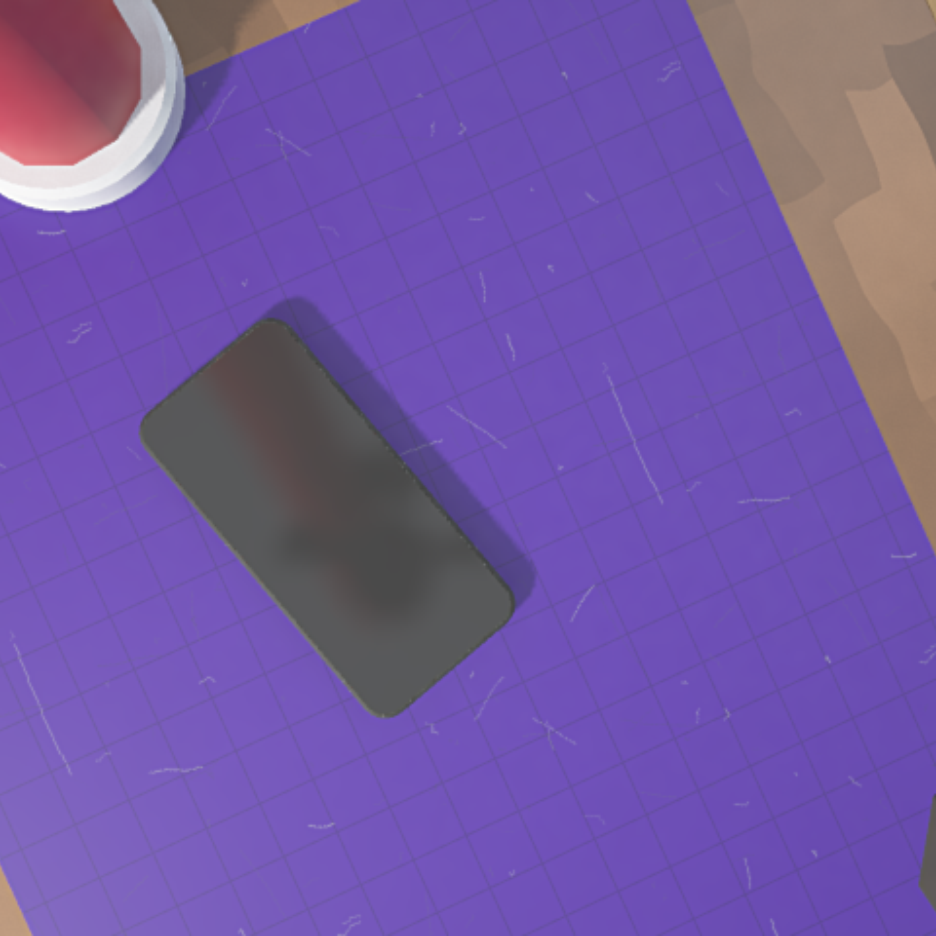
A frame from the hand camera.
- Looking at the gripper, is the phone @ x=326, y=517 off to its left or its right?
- Left
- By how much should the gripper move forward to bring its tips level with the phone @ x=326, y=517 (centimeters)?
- 29.0 cm
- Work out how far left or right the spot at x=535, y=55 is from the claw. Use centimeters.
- Right by 4.8 cm
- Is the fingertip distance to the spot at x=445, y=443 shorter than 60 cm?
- Yep
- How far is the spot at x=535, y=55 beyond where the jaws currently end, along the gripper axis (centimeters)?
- 35.3 cm
